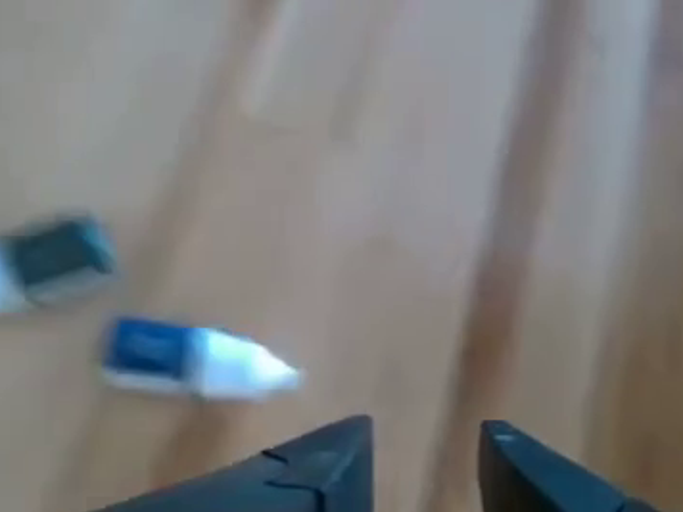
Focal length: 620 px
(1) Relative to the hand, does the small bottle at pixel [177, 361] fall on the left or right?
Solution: Left
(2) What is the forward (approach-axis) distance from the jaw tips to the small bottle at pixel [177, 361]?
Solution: About 4.8 cm
